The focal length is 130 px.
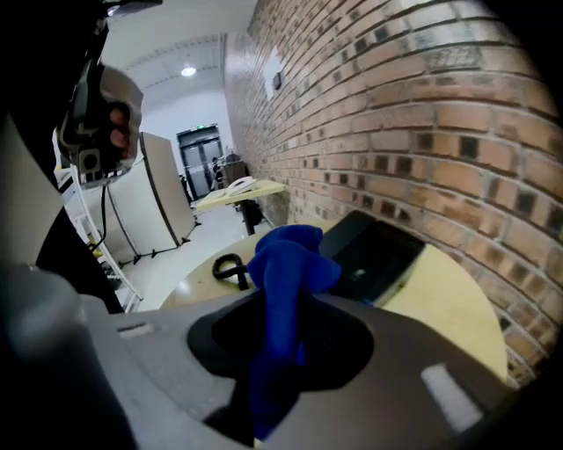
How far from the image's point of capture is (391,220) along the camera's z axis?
0.322 m

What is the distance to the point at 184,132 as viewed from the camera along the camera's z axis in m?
4.089

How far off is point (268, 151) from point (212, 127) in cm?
539.0

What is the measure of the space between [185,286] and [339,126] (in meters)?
0.637

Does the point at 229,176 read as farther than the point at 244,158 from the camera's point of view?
No

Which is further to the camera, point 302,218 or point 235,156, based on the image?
point 235,156

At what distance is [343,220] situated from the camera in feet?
0.650

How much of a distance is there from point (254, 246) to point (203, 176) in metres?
6.026

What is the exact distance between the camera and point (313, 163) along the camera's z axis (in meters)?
0.599

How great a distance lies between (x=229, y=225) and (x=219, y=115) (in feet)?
16.968

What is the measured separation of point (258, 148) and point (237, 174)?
124.6 cm

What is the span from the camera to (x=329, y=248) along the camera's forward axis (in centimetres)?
17.3

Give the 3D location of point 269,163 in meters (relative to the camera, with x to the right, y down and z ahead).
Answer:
(-0.126, -0.599, 1.232)

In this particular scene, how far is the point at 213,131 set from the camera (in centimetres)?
447.4

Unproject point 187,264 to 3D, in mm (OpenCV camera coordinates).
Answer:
(-1165, 495, 1399)

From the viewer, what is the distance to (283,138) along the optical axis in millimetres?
797

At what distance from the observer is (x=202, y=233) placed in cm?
215.2

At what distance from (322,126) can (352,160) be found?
0.210 meters

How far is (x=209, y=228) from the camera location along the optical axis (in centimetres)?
229.1

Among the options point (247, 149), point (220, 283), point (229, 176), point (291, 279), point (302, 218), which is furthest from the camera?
point (229, 176)

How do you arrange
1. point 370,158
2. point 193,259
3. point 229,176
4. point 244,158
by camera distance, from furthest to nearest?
1. point 244,158
2. point 229,176
3. point 193,259
4. point 370,158

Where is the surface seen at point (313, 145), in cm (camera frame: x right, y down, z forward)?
(14.3, -36.2, 55.2)

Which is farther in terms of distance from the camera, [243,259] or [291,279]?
[243,259]
